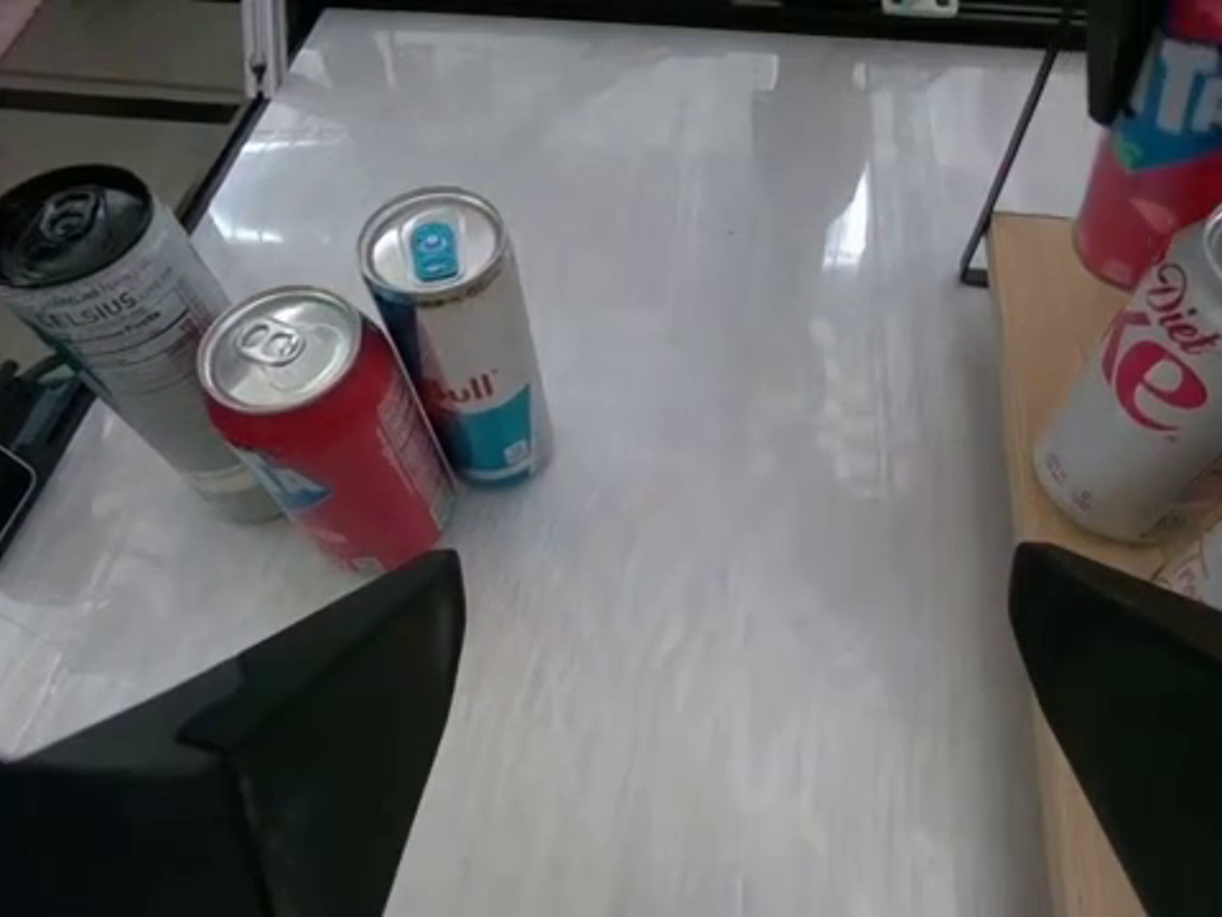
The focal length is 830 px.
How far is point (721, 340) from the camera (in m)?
0.431
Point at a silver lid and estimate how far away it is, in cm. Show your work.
Location: (281, 345)
Edge pixels: (199, 351), (355, 351)
Span in pixels = 355 - 199 = 156 px
True span ≈ 5.0 cm
Distance = focal length · true span / span in pixels = 830 · 5.0 / 156 = 26.6 cm
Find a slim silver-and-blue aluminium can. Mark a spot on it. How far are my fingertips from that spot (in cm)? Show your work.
Where the fingertips would meet: at (739, 600), depth ≈ 10.9 cm
Slim silver-and-blue aluminium can: at (434, 250), depth ≈ 27.8 cm
Ahead = object depth - fingertip depth = 27.8 - 10.9 = 16.9 cm
Right of the fingertips ≈ -8.6 cm
Down from the fingertips ≈ -8.9 cm
Total distance = √(ahead² + right² + down²) = √(16.9² + (-8.6)² + (-8.9)²) = 20.9 cm
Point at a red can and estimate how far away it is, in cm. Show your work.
Location: (314, 403)
Edge pixels: (262, 483), (402, 369)
Span in pixels = √((402 - 262)² + (483 - 369)²) = 181 px
True span ≈ 6.2 cm
Distance = focal length · true span / span in pixels = 830 · 6.2 / 181 = 28.4 cm
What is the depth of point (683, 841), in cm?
30.5
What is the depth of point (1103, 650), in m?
0.088
